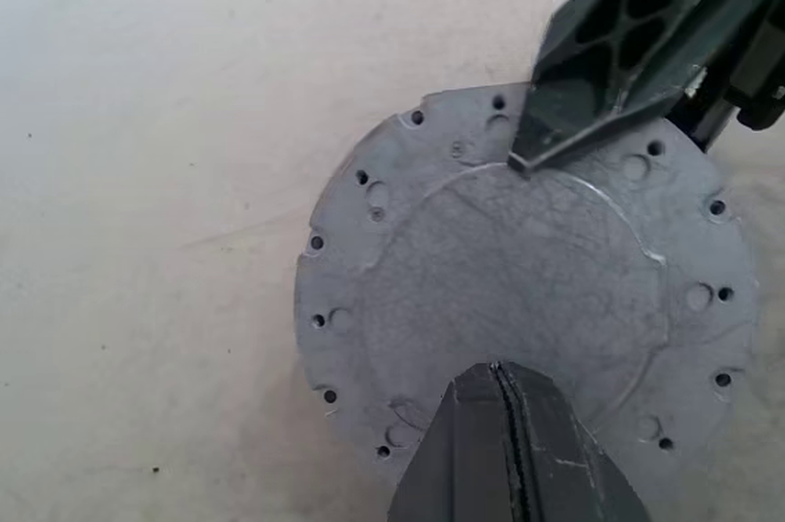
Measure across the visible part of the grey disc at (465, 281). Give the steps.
Actual span ≈ 9.1 cm
Opposite edges: (298, 270), (754, 300)
Apparent span = √((754 - 298)² + (300 - 270)²) = 457 px
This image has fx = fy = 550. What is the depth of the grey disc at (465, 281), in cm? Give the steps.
Distance from the camera = focal length × actual span / apparent span = 550 × 9.1 / 457 = 11.0 cm
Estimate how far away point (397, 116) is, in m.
0.114
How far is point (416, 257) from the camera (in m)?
0.112
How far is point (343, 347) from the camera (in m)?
0.113
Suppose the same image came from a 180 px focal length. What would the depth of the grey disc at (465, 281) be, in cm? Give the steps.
Distance from the camera = focal length × actual span / apparent span = 180 × 9.1 / 457 = 3.6 cm
